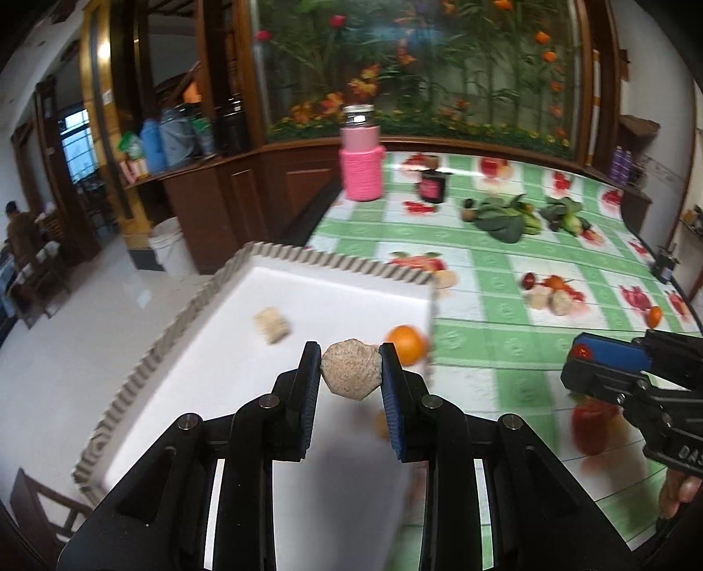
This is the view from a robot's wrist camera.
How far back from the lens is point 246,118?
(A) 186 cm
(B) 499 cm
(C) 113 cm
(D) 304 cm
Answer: C
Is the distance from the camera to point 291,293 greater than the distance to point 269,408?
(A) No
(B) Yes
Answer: B
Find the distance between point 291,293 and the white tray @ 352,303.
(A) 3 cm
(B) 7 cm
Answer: B
